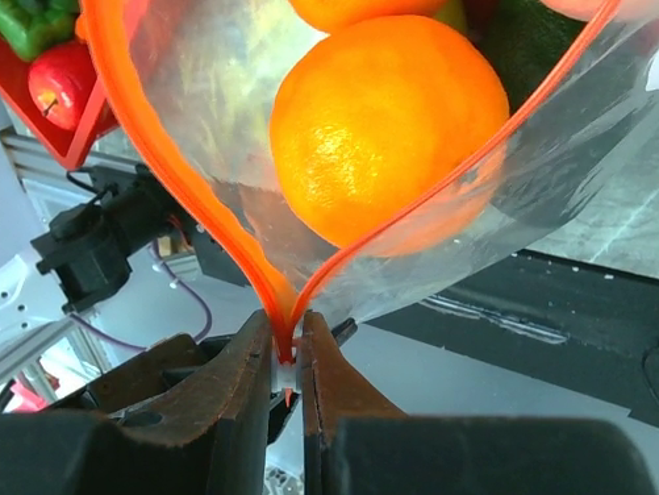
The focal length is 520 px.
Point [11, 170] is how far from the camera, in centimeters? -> 72.0 centimeters or so.
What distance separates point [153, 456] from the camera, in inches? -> 1.6 inches, roughly.
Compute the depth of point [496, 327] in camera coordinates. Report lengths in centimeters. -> Approximately 42.0 centimeters.
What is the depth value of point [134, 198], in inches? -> 21.4 inches, roughly.
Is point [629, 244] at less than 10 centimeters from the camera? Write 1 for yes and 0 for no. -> 0
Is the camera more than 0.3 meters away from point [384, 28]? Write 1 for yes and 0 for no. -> 0
